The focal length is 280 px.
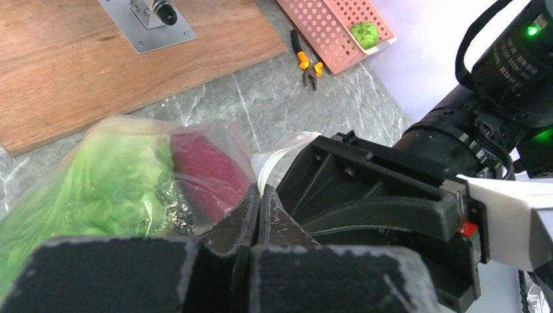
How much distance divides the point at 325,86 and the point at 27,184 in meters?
0.492

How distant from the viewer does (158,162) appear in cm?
27.9

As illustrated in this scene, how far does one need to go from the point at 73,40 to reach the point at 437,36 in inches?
26.69

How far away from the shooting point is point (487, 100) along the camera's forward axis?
166 millimetres

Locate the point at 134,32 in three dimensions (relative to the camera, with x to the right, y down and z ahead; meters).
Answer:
(-0.188, -0.168, 0.371)

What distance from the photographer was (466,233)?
13.2 cm

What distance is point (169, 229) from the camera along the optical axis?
0.261 metres

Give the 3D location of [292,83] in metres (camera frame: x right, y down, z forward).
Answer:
(0.031, -0.139, 0.526)

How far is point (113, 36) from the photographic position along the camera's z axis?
35.6 centimetres

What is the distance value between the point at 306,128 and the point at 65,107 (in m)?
0.346

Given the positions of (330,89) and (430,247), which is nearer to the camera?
(430,247)

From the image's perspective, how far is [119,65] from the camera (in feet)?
1.136

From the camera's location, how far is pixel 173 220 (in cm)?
26.5

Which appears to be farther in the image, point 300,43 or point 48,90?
point 300,43

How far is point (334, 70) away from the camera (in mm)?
584

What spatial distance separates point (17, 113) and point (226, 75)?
0.861 ft

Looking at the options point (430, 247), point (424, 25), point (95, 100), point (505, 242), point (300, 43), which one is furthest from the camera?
point (424, 25)

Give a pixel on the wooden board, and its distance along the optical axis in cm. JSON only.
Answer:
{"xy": [98, 59], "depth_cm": 33.5}
